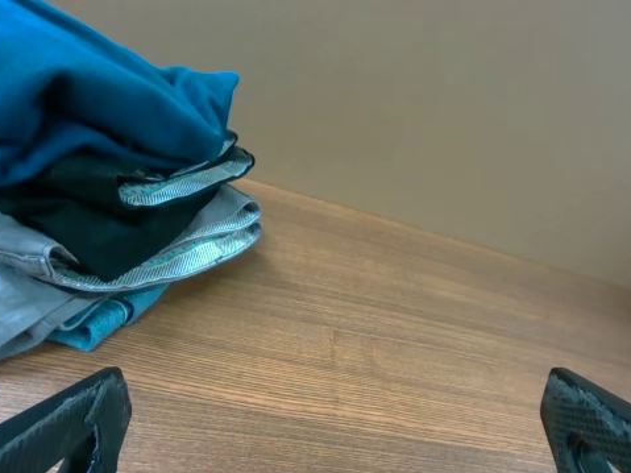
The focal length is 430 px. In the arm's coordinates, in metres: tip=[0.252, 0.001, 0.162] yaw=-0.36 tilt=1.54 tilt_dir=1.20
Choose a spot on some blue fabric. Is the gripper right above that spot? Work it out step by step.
Blue fabric: pixel (36, 91)
Spot straight below the gripper: below the picture
Error right in the picture ≈ -0.151 m
Error up in the picture ≈ 0.145 m
Picture right, in the arm's axes = (cos(yaw), sin(yaw)) = (cos(-0.36), sin(-0.36)) = (0.936, -0.352)
Picture up, in the arm's axes = (-sin(yaw), cos(yaw)) = (0.352, 0.936)
Move = error right × picture right + error up × picture up = -0.151 × (0.936, -0.352) + 0.145 × (0.352, 0.936) = (-0.090, 0.189) m
New position = tip + move = (0.252, 0.001) + (-0.090, 0.189) = (0.162, 0.190) m
Length of the move = √((-0.090)² + 0.189²) = 0.209 m
Lined up (within 0.02 m)? 0.209 ≥ 0.02, so no
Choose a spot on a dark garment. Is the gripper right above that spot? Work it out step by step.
Dark garment: pixel (67, 203)
Spot straight below the gripper: below the picture
Error right in the picture ≈ -0.138 m
Error up in the picture ≈ 0.157 m
Picture right, in the arm's axes = (cos(yaw), sin(yaw)) = (cos(-0.36), sin(-0.36)) = (0.936, -0.352)
Picture up, in the arm's axes = (-sin(yaw), cos(yaw)) = (0.352, 0.936)
Move = error right × picture right + error up × picture up = -0.138 × (0.936, -0.352) + 0.157 × (0.352, 0.936) = (-0.074, 0.196) m
New position = tip + move = (0.252, 0.001) + (-0.074, 0.196) = (0.178, 0.197) m
Length of the move = √((-0.074)² + 0.196²) = 0.210 m
Lined up (within 0.02 m)? 0.210 ≥ 0.02, so no
